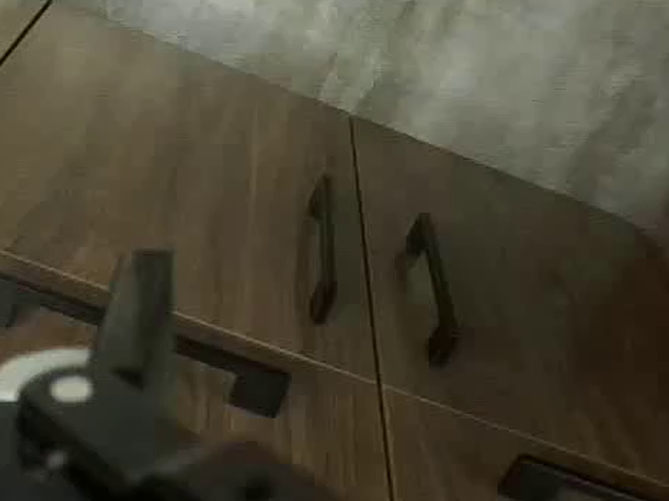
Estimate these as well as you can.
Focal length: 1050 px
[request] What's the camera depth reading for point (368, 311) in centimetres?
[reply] about 89.6 centimeters
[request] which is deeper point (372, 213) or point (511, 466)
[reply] point (372, 213)
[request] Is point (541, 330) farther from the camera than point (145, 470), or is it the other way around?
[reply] point (541, 330)
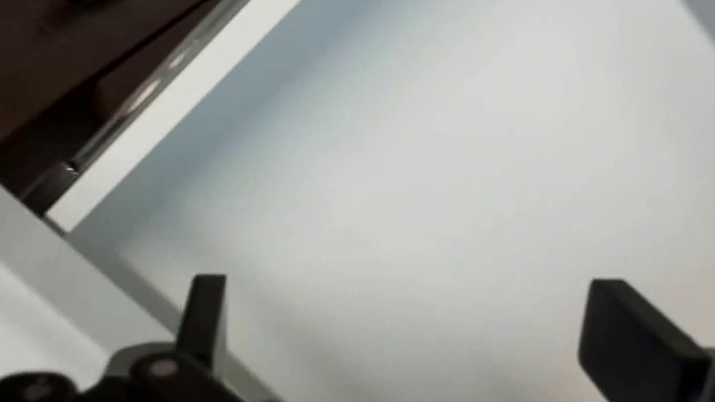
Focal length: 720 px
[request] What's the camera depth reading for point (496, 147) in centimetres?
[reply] about 38.0 centimeters
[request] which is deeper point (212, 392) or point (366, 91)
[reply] point (366, 91)
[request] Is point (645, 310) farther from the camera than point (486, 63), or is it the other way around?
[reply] point (486, 63)
